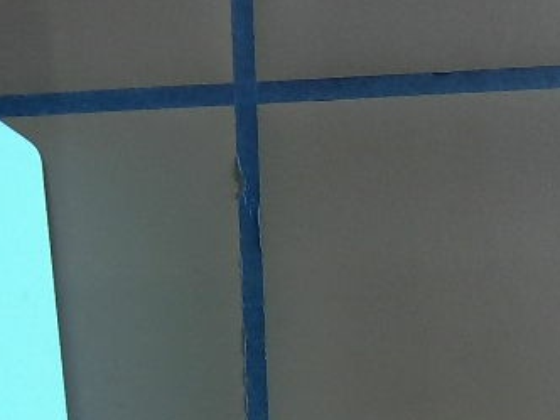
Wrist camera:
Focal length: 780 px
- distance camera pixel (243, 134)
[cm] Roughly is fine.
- ~36 cm
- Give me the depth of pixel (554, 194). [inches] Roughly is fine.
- ~13 in
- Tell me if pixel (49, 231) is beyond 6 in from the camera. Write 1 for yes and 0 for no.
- 1
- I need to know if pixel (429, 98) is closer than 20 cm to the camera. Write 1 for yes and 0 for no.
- 0
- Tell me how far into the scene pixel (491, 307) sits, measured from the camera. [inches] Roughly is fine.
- ~13 in
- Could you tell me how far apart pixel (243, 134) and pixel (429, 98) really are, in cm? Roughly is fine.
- ~9 cm
